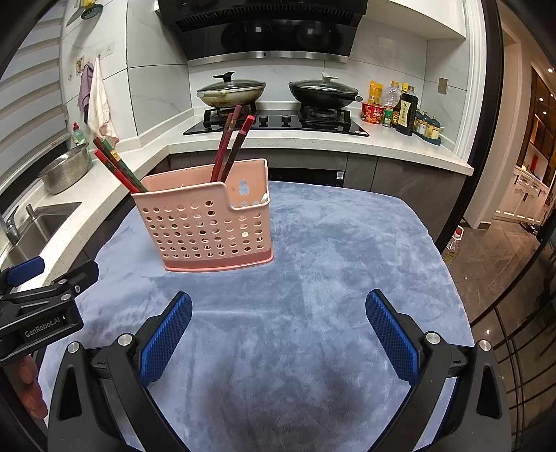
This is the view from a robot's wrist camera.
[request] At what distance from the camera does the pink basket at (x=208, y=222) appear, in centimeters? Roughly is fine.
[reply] Approx. 27 centimeters.
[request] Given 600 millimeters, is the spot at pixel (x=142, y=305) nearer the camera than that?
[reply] Yep.
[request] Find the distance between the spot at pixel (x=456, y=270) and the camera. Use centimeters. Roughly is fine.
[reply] Approx. 123 centimeters.
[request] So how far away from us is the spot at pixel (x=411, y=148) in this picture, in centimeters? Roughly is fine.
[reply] Approx. 71 centimeters.
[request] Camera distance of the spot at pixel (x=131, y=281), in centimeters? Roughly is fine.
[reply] Approx. 30 centimeters.
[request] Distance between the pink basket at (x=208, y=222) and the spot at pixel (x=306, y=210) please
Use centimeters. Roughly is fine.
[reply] Approx. 22 centimeters.
